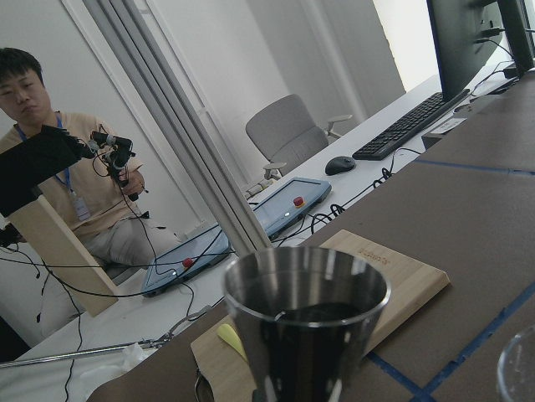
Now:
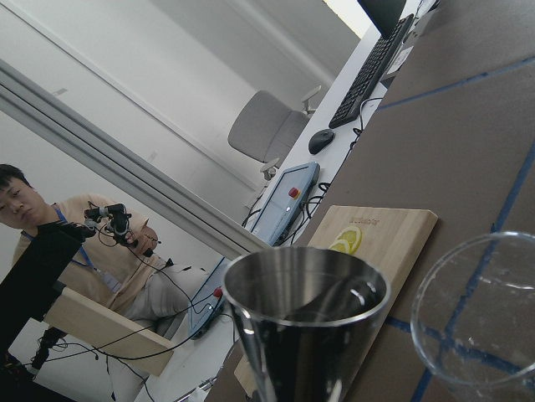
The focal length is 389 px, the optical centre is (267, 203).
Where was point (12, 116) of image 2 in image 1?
[92, 13]
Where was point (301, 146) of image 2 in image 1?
[317, 162]
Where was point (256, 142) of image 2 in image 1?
[270, 140]
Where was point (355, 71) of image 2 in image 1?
[395, 117]
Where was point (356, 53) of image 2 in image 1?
[399, 101]
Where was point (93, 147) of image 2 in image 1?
[154, 77]
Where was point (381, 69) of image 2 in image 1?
[423, 126]
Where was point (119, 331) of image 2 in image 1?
[76, 259]
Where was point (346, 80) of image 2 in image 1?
[383, 121]
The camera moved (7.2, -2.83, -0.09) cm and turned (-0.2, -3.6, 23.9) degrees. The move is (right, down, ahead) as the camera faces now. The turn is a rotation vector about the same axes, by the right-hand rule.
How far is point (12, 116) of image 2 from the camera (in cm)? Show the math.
Match in image 1: (92, 13)
Lens distortion: small
Without the rotation = (92, 13) rotated by (0.2, 3.6, -23.9) degrees = (60, 97)
Parallax in x = 60 - 12 = 48 px
Pixels from centre = 60 - 267 = -207 px
Depth = (focal length * move right - pixels from centre * move ahead) / parallax = (389 * 7.2 - (-207) * (-0.09)) / 48 = (2800.8 - 18.63) / 48 = 2782.17 / 48 = 58.0 cm
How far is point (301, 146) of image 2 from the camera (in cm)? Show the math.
Match in image 1: (317, 162)
Lens distortion: small
Without the rotation = (317, 162) rotated by (0.2, 3.6, -23.9) degrees = (320, 138)
Parallax in x = 320 - 301 = 19 px
Pixels from centre = 320 - 267 = 53 px
Depth = (focal length * move right - pixels from centre * move ahead) / parallax = (389 * 7.2 - 53 * (-0.09)) / 19 = (2800.8 - (-4.77)) / 19 = 2805.57 / 19 = 147.7 cm
